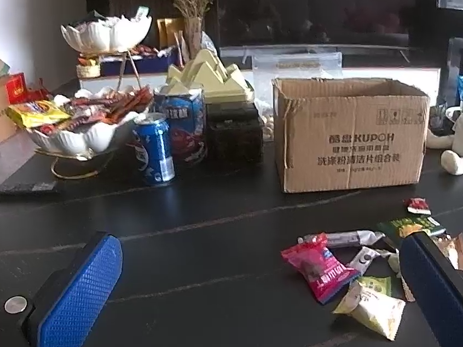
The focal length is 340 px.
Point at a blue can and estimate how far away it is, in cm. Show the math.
Location: (150, 128)
Edge pixels: (135, 151), (170, 146)
Span in pixels = sqrt((170 - 135)^2 + (151 - 146)^2) = 35 px
True span ≈ 5.7 cm
Depth = focal length * true span / span in pixels = 340 * 5.7 / 35 = 55.4 cm
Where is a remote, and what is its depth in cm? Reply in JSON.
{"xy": [44, 187], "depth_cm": 50.9}
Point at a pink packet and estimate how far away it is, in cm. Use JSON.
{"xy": [311, 259], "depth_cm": 34.9}
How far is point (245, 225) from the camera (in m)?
0.453
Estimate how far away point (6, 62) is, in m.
2.085
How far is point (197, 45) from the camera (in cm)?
168.9
